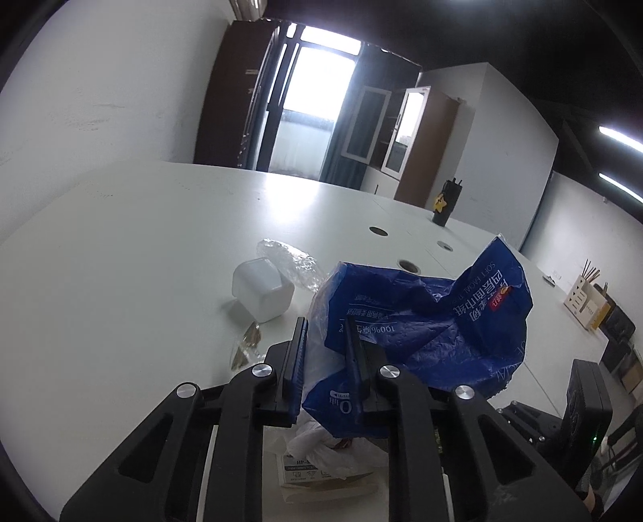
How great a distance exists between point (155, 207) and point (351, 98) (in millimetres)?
2973

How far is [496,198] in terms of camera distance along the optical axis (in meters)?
2.16

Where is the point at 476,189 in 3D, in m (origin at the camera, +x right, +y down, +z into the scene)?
(1.546, -0.770, 2.088)

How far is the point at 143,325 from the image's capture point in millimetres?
234

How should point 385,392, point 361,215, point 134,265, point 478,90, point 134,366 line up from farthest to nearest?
1. point 478,90
2. point 361,215
3. point 134,265
4. point 134,366
5. point 385,392

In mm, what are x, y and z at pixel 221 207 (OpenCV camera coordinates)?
(-260, -145, 575)

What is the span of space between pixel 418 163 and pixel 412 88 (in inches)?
34.40

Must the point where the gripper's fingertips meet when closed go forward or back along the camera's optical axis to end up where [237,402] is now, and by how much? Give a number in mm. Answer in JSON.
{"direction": "back", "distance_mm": 64}

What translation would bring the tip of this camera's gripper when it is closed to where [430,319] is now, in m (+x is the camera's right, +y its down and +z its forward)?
(0.071, 0.001, 0.021)

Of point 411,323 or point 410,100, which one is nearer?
point 411,323

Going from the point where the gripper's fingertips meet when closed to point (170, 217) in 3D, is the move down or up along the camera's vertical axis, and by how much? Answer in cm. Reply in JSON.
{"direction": "up", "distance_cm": 13.9}

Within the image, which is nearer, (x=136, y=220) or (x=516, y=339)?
(x=516, y=339)

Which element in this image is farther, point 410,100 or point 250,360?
point 410,100

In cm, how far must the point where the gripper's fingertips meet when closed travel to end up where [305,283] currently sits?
17.6

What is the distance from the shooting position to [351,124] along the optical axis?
2.76 metres

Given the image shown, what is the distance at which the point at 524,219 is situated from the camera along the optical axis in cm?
236.3

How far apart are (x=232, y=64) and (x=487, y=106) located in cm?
237.4

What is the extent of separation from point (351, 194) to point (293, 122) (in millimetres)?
2518

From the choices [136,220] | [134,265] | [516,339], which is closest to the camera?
[516,339]

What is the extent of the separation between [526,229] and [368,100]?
265.5cm

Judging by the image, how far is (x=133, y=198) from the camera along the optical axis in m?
0.50

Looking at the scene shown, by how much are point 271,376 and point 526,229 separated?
3.65 m

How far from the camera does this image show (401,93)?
2.26m

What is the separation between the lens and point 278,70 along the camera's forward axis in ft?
7.77

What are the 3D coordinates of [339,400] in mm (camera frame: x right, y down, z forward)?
(7, 58, 94)

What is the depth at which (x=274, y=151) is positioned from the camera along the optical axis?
10.084ft

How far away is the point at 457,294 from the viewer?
154mm
